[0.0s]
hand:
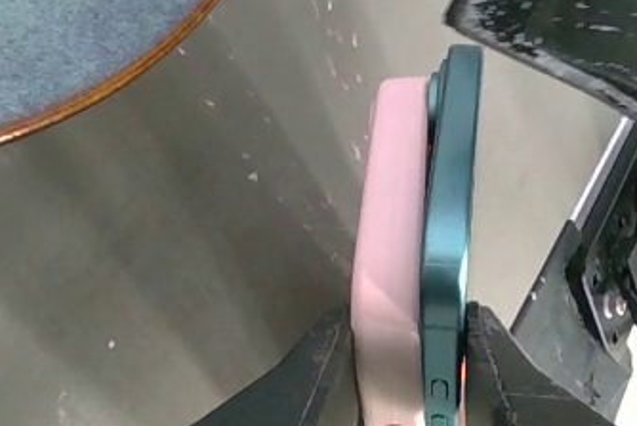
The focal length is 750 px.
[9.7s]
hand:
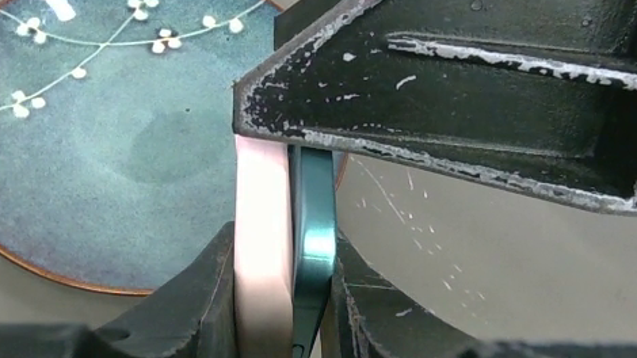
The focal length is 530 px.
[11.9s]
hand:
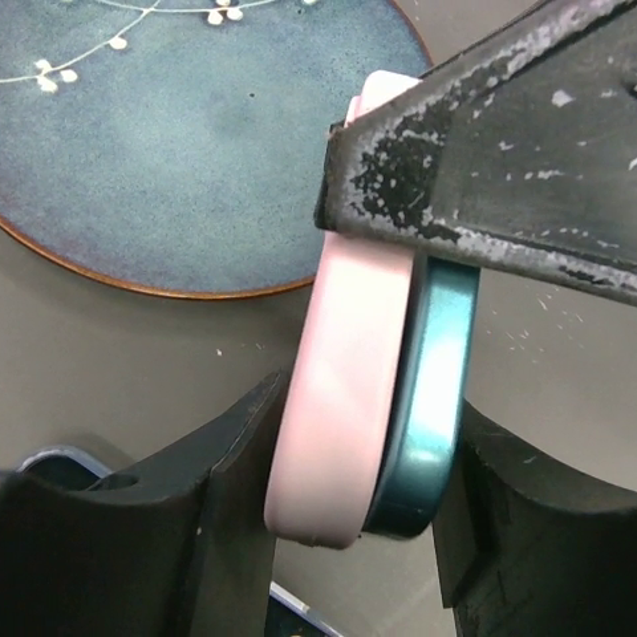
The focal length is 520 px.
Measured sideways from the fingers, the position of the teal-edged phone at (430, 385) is 0.010 m right.
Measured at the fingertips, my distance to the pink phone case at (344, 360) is 0.083 m.
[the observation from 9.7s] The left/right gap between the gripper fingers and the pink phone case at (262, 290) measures 0.004 m left.
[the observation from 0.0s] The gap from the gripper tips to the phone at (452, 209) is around 0.036 m.
